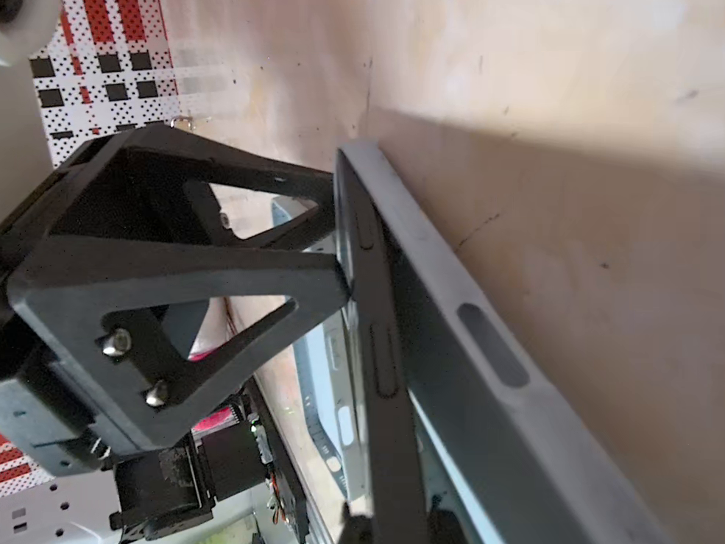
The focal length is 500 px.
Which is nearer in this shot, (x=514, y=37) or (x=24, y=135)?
(x=514, y=37)

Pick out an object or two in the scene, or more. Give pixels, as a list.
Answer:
- case (528, 437)

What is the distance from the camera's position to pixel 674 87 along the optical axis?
0.216 ft

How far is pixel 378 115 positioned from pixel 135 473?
0.41 m

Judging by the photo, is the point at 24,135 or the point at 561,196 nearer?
the point at 561,196

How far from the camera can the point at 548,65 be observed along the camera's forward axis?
8.5 centimetres

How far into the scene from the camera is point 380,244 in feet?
0.39

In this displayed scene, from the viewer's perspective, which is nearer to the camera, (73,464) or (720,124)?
(720,124)

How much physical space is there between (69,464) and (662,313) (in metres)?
0.17

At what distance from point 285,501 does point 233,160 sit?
0.39 metres

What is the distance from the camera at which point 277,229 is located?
193 mm

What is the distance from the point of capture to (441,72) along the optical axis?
11.6cm

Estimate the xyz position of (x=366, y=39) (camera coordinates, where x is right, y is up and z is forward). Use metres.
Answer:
(0.002, 0.065, 0.147)

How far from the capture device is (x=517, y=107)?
0.312 feet

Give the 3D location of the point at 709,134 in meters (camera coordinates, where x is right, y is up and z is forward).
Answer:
(0.047, 0.017, 0.063)

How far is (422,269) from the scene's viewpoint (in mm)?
105

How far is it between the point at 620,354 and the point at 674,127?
0.04m

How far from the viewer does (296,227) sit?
18.8cm
